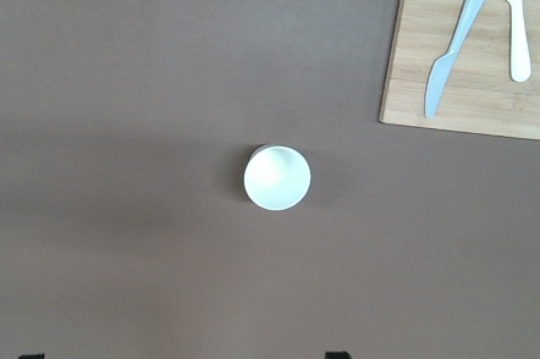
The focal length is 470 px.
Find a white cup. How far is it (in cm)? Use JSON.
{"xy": [277, 175], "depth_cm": 61.2}
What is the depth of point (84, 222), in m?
0.655
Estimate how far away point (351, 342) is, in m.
0.691
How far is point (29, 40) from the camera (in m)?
0.596
